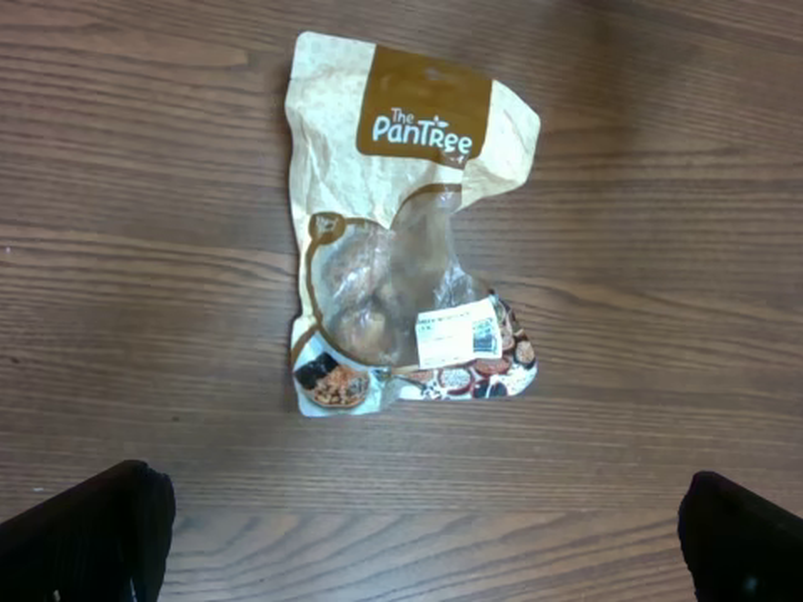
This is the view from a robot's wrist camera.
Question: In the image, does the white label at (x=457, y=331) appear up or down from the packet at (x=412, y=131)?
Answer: down

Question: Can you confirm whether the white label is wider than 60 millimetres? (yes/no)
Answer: no

